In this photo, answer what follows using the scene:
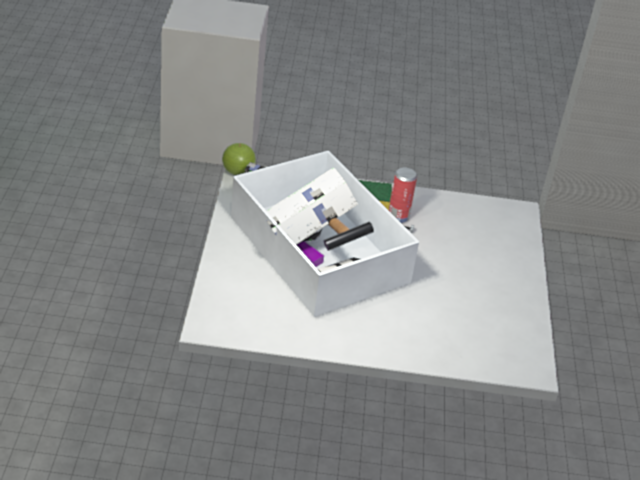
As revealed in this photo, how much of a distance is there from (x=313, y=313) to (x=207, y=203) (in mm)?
1515

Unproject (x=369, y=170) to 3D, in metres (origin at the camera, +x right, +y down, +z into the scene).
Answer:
(0.181, -0.254, 4.146)

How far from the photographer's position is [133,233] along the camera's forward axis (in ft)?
12.257

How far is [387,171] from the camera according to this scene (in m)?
4.152

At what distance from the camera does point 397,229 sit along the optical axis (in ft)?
8.394

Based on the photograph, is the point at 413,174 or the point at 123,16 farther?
the point at 123,16

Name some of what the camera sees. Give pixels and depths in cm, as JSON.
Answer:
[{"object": "can", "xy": [403, 194], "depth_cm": 268.5}]

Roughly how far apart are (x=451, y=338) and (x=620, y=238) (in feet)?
5.635

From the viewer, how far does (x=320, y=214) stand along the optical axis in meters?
2.524

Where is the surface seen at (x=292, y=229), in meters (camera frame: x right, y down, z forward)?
(-0.061, -0.023, 2.518)

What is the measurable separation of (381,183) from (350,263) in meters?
0.432

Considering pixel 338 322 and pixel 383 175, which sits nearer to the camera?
pixel 338 322

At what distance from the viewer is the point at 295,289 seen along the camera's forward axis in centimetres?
250.2

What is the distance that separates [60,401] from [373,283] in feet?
3.646

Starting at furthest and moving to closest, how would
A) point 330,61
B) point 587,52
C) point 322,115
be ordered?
1. point 330,61
2. point 322,115
3. point 587,52

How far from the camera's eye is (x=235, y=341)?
237.8 cm

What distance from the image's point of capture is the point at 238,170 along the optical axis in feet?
9.149

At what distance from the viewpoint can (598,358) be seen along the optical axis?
11.472 ft
